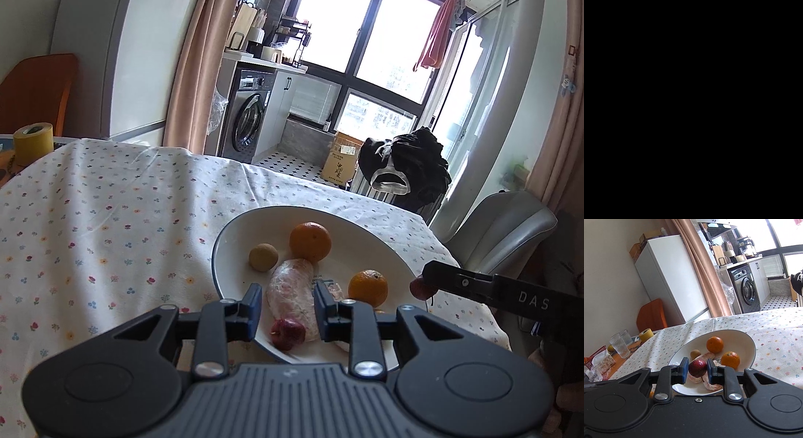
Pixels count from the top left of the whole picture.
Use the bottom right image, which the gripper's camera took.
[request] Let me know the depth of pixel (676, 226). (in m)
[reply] Maybe 1.007 m.
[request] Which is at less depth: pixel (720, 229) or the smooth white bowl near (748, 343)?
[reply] The smooth white bowl near (748, 343) is closer to the camera.
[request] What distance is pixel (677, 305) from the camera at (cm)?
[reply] About 109.7 cm from the camera.
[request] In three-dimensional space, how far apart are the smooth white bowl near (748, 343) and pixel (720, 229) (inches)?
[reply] Straight line: 85.8 in.
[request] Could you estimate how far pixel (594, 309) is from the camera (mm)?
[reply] 1055 mm from the camera.
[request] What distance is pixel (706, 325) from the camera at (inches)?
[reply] Approximately 19.9 in.
